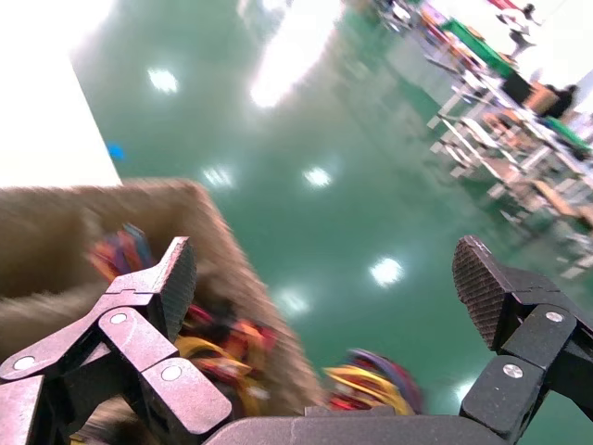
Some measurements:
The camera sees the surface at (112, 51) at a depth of 7.0 ft.
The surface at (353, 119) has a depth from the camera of 11.0 ft.
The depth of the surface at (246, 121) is 7.9 ft.
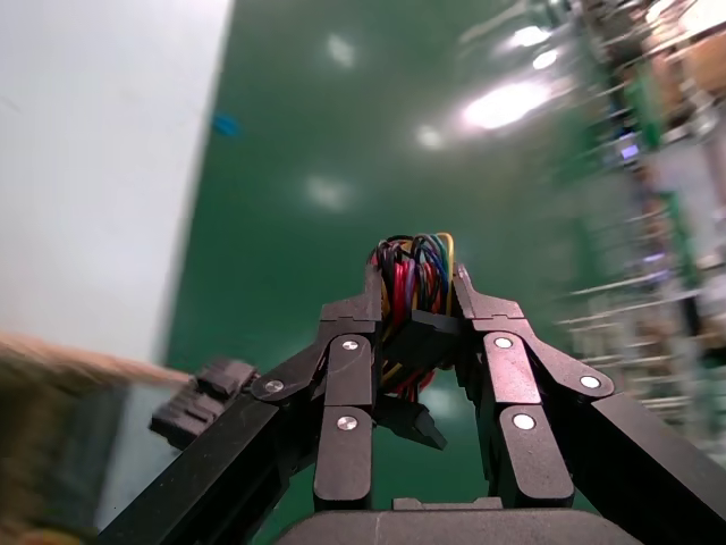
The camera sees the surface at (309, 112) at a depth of 6.6 ft.
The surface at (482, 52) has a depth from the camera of 12.2 ft.
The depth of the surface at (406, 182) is 8.1 ft.
